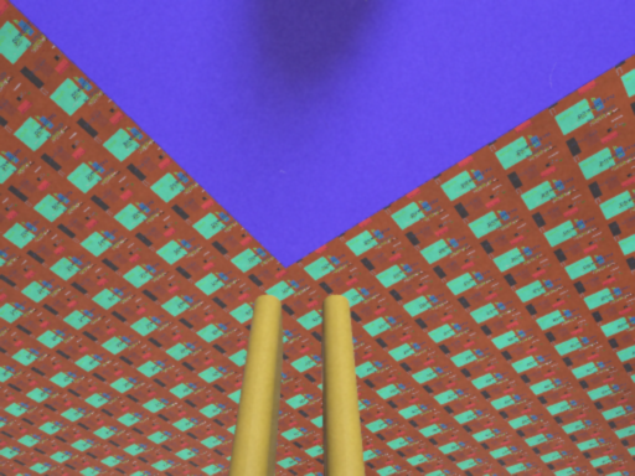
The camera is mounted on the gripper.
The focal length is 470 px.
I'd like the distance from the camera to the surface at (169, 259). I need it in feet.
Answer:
Looks like 5.0 ft.
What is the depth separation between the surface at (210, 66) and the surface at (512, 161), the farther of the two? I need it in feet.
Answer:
Around 3.4 ft deeper.
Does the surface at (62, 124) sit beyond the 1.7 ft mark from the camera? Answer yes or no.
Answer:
Yes.
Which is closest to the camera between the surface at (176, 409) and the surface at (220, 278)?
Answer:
That would be the surface at (220, 278).
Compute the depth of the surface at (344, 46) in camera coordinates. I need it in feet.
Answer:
Maybe 0.8 ft.
